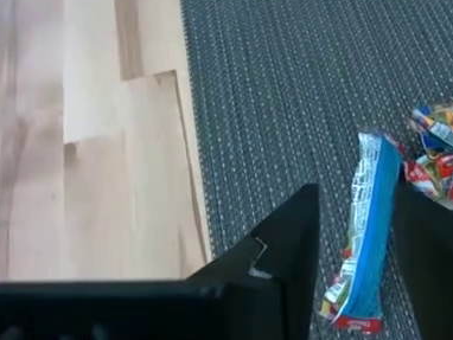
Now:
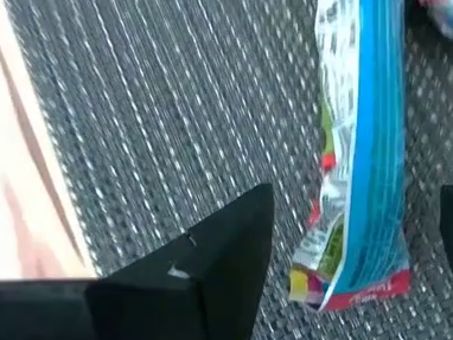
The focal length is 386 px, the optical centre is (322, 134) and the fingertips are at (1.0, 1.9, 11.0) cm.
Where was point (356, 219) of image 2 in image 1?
[357, 279]
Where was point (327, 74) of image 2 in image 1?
[354, 209]
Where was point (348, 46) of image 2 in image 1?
[366, 197]
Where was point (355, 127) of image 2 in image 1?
[363, 237]
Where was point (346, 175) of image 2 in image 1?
[355, 259]
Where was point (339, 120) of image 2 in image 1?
[356, 233]
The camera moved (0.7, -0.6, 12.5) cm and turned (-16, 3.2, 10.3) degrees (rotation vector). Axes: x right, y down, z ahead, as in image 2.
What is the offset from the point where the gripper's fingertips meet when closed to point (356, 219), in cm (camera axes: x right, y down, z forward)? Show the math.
Same point in image 1: (357, 279)
Lens distortion: small
Without the rotation = (357, 279) rotated by (16, -3.2, -10.3) degrees = (348, 159)
Parallax in y = 159 − 219 = -60 px
Pixels from centre = 159 − 134 = 25 px
Depth = (focal length × move down − pixels from centre × move ahead) / parallax = (386 × (-0.6) − 25 × 12.5) / (-60) = (-231.6 − 312.5) / (-60) = -544.1 / (-60) = 9.1 cm
Right of the camera = (x − centre x) × depth / focal length = (356 − 322) × 9.1 / 386 = 0.8 cm
Down from the camera = (y − centre y) × depth / focal length = (219 − 134) × 9.1 / 386 = 2.0 cm
Offset = (right, down, depth) − fingertips = (0.8, 2.0, 9.1) − (1.0, 1.9, 11.0) = (-0.2, 0.1, -1.9) cm
Between the fingers? yes
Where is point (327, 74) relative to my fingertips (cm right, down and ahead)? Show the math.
Same point in image 1: (354, 209)
Lens distortion: small
Without the rotation = (354, 209) rotated by (16, -3.2, -10.3) degrees = (335, 96)
Parallax in y = 96 − 74 = 22 px
Pixels from centre = 96 − 134 = -38 px
Depth = (focal length × move down − pixels from centre × move ahead) / parallax = (386 × (-0.6) − (-38) × 12.5) / 22 = (-231.6 − (-475)) / 22 = 243.4 / 22 = 11.1 cm
Right of the camera = (x − centre x) × depth / focal length = (327 − 322) × 11.1 / 386 = 0.1 cm
Down from the camera = (y − centre y) × depth / focal length = (74 − 134) × 11.1 / 386 = -1.7 cm
Offset = (right, down, depth) − fingertips = (0.1, -1.7, 11.1) − (1.0, 1.9, 11.0) = (-0.9, -3.6, 0.1) cm
Between the fingers? no
